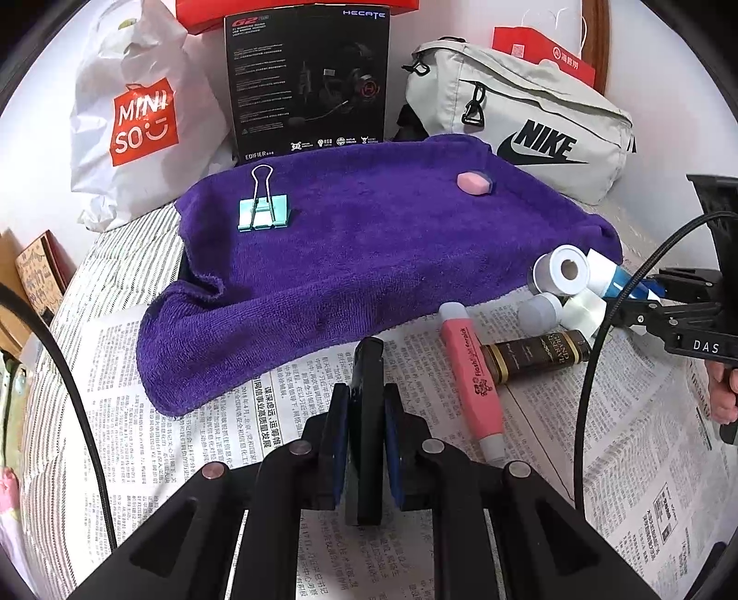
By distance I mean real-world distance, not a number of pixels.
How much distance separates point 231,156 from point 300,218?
0.692 feet

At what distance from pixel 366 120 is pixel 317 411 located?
1.240ft

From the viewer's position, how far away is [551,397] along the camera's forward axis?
12.3 cm

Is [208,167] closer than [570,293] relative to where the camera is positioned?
No

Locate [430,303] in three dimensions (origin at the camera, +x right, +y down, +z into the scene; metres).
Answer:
(0.035, -0.009, 0.147)

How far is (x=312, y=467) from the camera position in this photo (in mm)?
70

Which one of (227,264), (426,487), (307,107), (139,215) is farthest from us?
(307,107)

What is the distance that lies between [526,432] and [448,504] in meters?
0.084

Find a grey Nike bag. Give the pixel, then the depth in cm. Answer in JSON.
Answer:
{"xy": [521, 116], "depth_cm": 25.4}

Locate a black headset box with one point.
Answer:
(309, 79)

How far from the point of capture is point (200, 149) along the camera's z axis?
9.92 inches

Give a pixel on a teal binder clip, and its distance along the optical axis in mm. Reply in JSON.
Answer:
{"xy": [263, 210], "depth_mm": 204}

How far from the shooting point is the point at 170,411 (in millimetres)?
111

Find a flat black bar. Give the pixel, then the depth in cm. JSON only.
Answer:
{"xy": [369, 358], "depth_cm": 12.1}

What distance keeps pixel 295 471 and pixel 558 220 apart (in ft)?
0.968

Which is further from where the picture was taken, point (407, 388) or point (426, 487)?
point (407, 388)

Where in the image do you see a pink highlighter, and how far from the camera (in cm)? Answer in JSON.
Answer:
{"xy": [471, 383], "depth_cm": 12.0}

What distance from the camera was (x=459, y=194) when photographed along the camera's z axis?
25.6 centimetres

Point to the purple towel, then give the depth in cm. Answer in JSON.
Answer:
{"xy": [369, 249], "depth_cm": 18.9}

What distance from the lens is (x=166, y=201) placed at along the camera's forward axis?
26.6 cm

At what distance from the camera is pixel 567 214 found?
20.9cm

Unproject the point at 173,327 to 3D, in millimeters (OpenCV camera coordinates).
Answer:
(-84, 3, 104)

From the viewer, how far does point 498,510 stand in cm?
5.7
